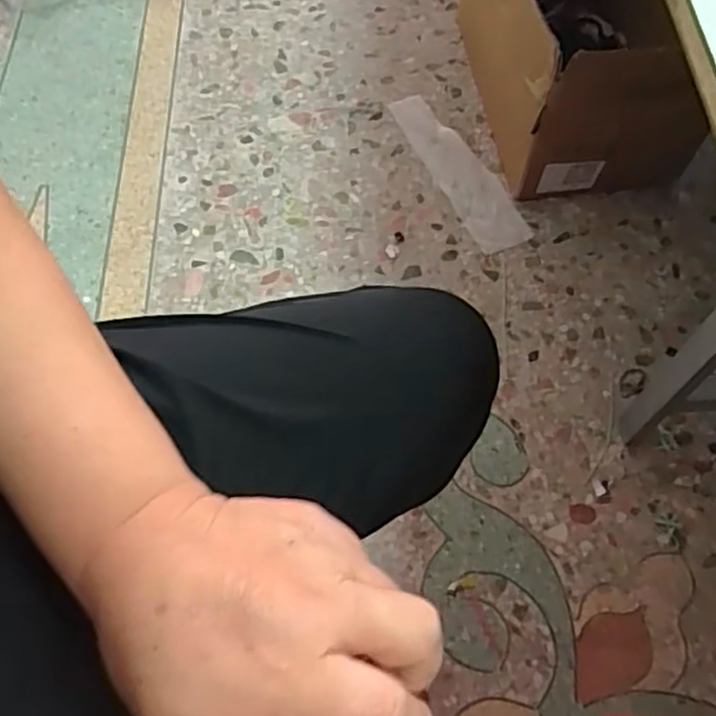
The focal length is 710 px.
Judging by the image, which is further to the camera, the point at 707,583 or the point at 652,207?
the point at 652,207

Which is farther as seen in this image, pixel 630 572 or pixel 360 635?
pixel 630 572

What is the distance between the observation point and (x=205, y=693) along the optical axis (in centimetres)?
23.5

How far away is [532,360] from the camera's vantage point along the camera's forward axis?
1065 mm

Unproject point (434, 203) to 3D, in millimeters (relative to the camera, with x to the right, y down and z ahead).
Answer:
(131, -266, 1192)

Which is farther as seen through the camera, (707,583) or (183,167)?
(183,167)

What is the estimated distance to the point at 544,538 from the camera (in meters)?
0.957

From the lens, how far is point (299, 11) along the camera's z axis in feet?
4.594

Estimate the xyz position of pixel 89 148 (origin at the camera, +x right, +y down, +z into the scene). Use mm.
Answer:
(-477, -373, 1243)

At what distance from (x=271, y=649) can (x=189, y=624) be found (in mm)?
29

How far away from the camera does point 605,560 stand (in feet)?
3.097

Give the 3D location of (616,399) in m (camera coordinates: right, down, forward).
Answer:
(0.380, 0.060, 1.037)

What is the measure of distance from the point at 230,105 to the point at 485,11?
499 mm

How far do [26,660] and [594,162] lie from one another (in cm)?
108.3

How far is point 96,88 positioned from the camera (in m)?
1.289

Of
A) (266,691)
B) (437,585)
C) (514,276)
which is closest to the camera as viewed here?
(266,691)

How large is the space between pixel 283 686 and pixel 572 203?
3.645ft

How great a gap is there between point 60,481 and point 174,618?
0.067 metres

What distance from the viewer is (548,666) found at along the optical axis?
2.909 feet

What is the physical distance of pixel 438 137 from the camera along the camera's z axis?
1.257m

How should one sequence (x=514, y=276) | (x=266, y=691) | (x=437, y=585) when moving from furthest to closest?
1. (x=514, y=276)
2. (x=437, y=585)
3. (x=266, y=691)

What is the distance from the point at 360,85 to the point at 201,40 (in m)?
0.341

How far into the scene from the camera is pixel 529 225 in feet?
3.880
